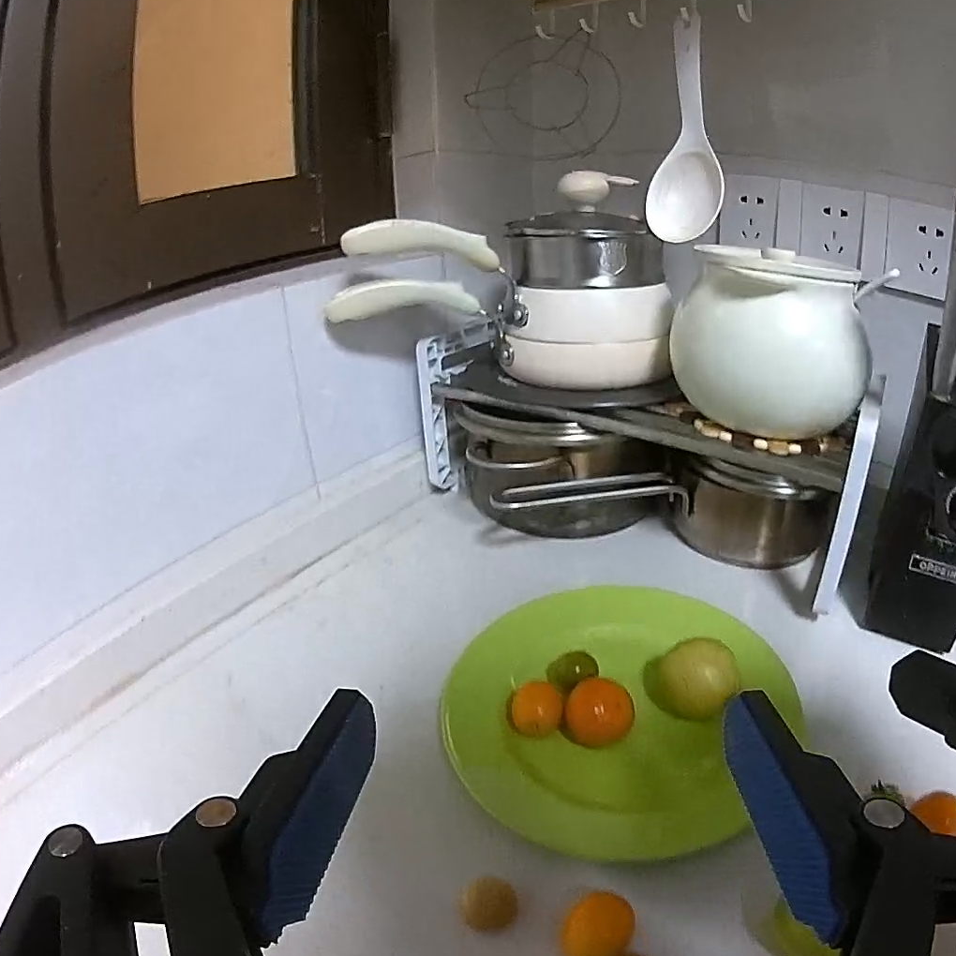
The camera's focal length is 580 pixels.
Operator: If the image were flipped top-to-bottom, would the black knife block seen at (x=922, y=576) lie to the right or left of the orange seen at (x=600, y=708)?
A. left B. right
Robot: B
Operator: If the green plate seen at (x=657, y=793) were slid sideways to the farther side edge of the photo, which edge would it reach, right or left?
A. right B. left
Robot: B
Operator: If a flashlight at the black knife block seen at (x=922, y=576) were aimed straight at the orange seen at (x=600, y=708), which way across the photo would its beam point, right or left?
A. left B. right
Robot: A
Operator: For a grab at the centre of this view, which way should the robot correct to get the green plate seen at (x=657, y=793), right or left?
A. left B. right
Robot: B
